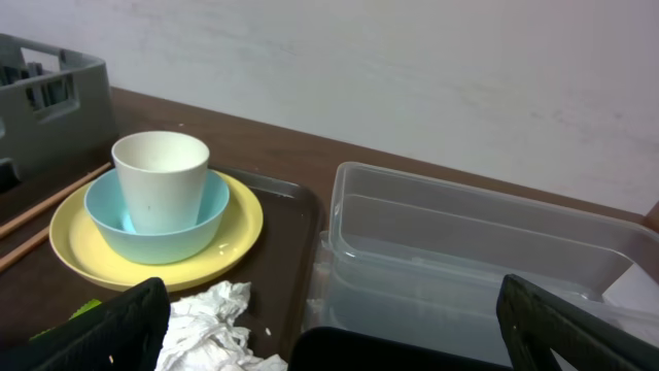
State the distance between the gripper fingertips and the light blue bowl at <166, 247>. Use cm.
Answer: approx. 22.5 cm
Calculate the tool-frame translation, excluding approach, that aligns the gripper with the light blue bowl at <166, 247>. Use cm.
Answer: left: 13.4 cm; down: 9.1 cm
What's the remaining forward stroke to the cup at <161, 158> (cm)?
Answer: approx. 21.2 cm
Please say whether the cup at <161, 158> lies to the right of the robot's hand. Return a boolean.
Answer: false
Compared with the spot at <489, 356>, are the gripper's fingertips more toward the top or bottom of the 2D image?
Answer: top
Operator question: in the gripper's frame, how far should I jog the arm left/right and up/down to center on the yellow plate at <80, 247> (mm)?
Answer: left: 214 mm; down: 98 mm
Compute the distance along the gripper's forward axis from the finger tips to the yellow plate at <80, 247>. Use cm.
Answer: approx. 16.4 cm
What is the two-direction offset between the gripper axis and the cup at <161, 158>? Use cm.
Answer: left: 15.2 cm; down: 3.3 cm
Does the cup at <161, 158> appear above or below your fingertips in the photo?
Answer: above
